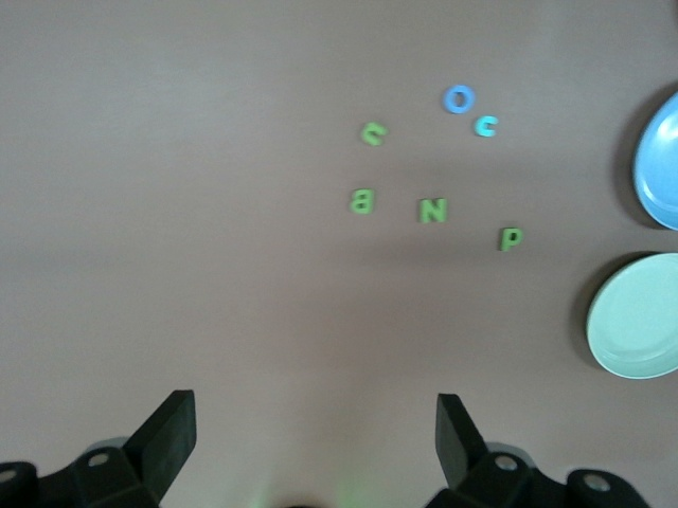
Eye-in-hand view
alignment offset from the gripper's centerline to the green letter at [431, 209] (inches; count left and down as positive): -5.0, -3.7
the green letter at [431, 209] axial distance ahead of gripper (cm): 38.9
